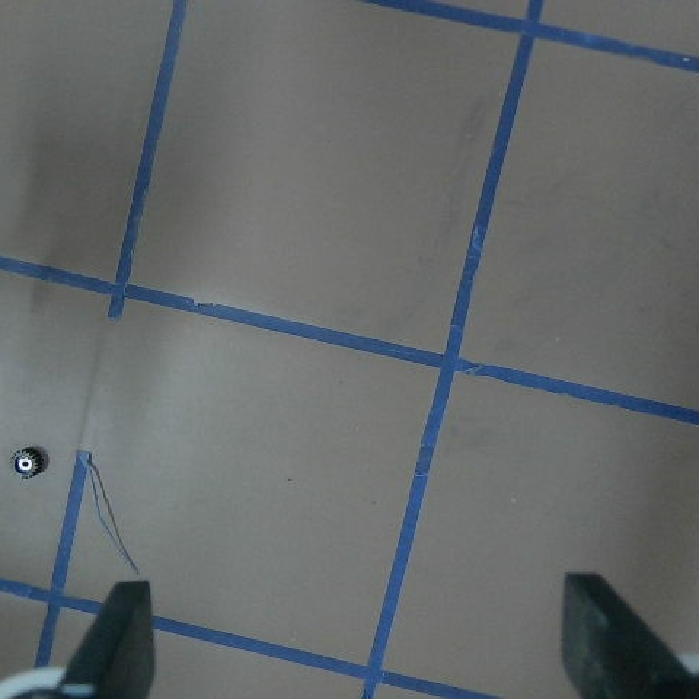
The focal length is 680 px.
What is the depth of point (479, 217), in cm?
48.2
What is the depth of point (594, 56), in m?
0.471
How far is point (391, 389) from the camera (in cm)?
49.3
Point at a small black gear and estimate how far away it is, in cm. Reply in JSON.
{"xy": [29, 459], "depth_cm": 50.4}
